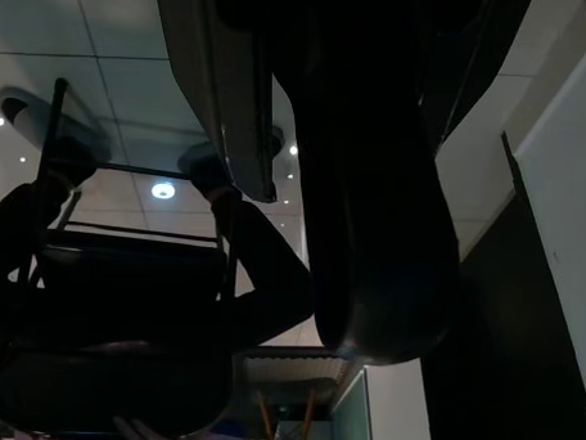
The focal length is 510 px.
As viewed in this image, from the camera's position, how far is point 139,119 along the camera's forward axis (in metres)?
0.953

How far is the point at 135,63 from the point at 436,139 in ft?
2.834

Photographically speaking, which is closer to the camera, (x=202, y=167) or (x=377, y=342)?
(x=377, y=342)

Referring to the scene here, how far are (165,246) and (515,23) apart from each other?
82.8 cm

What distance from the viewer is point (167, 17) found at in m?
0.068

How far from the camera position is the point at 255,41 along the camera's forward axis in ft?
0.225

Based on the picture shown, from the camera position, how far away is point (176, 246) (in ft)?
2.843

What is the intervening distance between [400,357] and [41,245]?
83.8 cm

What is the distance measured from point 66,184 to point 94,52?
9.28 inches

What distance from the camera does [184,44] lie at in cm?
6.9

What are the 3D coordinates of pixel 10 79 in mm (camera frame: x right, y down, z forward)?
(-488, -243, 868)

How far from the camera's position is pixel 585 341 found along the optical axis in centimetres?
75.6

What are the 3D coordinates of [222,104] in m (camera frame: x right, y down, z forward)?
(-0.010, -0.016, 0.074)

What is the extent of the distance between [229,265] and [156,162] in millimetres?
308

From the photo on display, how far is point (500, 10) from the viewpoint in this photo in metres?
0.069

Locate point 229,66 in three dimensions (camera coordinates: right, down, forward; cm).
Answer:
(-0.9, -2.1, 7.0)

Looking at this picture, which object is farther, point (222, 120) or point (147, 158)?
point (147, 158)

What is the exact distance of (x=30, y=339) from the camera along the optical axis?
78.5 cm

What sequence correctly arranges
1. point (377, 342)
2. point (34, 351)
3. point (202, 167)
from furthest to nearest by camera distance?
point (202, 167), point (34, 351), point (377, 342)

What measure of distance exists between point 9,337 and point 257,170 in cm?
83.8

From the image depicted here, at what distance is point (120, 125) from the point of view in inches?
37.85

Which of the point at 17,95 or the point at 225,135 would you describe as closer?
the point at 225,135

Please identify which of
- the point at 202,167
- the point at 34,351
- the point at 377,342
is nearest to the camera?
the point at 377,342
